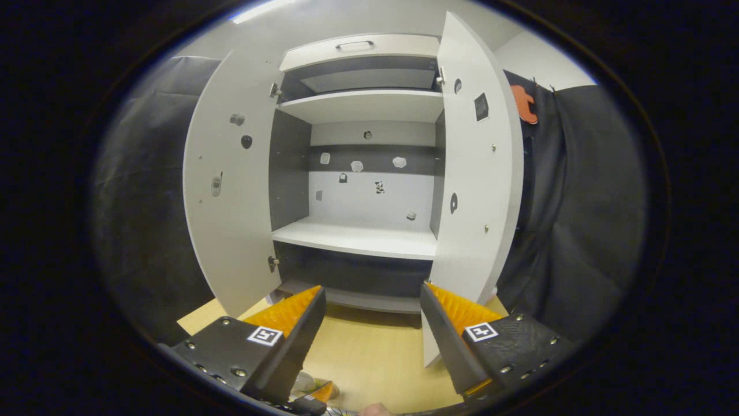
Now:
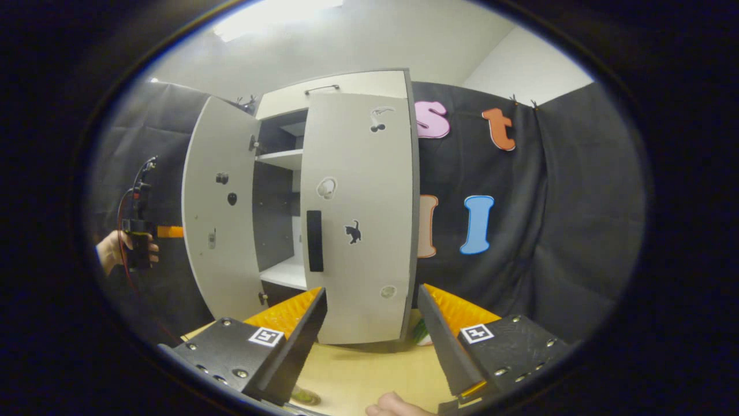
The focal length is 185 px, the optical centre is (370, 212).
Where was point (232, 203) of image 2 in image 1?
[246, 146]
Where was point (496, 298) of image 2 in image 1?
[514, 273]
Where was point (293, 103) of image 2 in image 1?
[321, 55]
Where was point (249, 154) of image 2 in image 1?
[270, 101]
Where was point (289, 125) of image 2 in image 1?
[313, 77]
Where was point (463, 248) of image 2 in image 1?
hidden
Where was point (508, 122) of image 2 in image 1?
[530, 99]
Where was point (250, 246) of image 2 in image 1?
[263, 200]
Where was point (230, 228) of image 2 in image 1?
[242, 176]
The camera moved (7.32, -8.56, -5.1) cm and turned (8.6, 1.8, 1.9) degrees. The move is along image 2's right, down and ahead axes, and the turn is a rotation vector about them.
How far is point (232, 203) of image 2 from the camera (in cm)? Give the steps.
Same point in image 1: (246, 146)
Lens distortion: too large to triangulate
Depth ~ 41.9 cm
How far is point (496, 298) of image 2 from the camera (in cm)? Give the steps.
Same point in image 1: (514, 273)
Lens distortion: too large to triangulate
Depth ~ 79.6 cm
